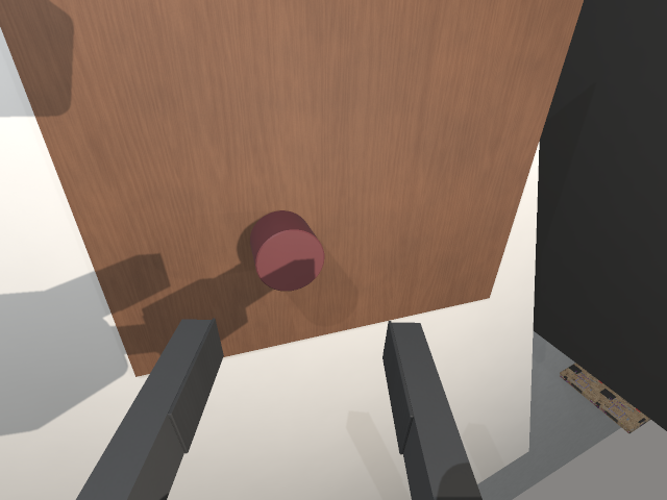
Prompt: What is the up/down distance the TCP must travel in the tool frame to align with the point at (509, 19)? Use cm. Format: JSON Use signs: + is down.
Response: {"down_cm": -13.5}

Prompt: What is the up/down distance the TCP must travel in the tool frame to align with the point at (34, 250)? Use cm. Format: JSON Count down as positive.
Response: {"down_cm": -0.5}

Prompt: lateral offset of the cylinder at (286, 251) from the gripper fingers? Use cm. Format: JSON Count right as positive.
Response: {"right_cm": -1.8}

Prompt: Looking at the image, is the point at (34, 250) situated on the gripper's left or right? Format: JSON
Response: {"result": "left"}

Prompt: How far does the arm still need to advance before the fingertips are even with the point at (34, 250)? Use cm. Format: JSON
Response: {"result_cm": 7.0}

